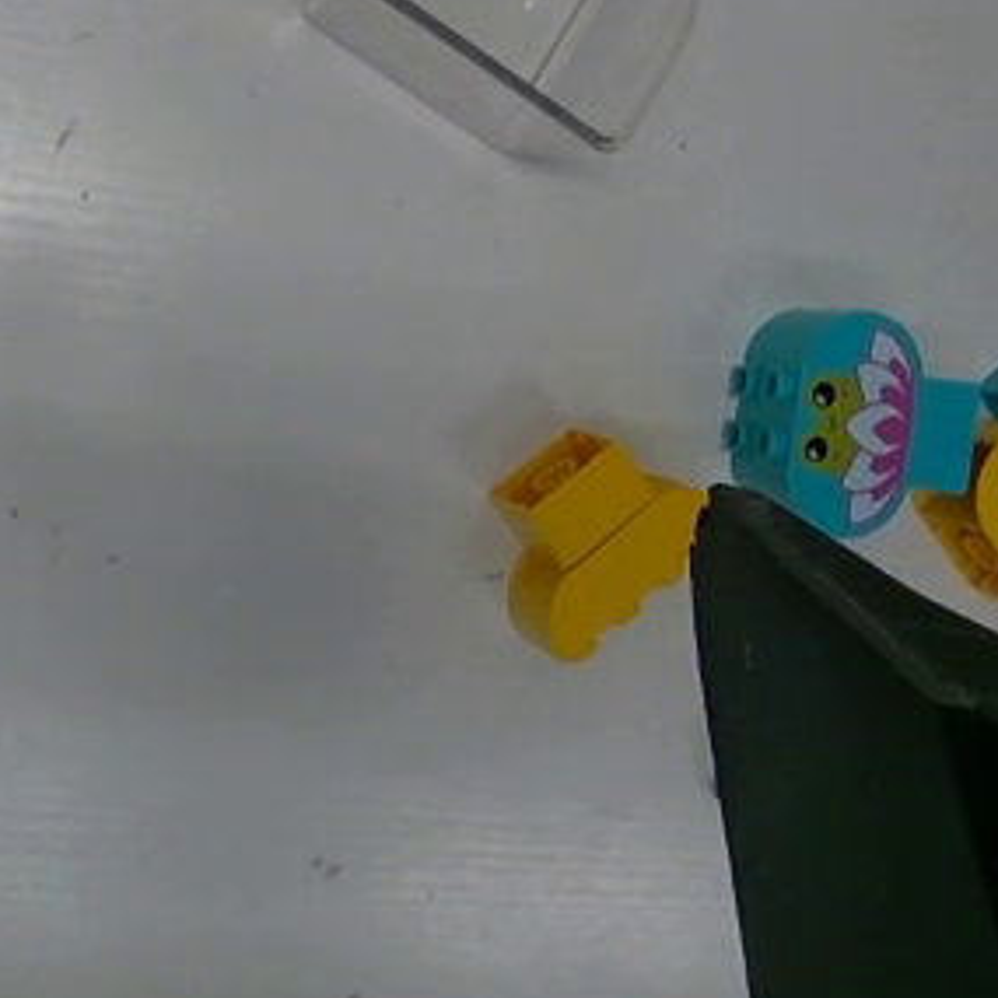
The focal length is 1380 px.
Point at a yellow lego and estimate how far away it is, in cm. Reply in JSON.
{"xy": [611, 527], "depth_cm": 36.3}
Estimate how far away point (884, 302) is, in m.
0.412
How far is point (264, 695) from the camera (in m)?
0.377
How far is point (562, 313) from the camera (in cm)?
38.9
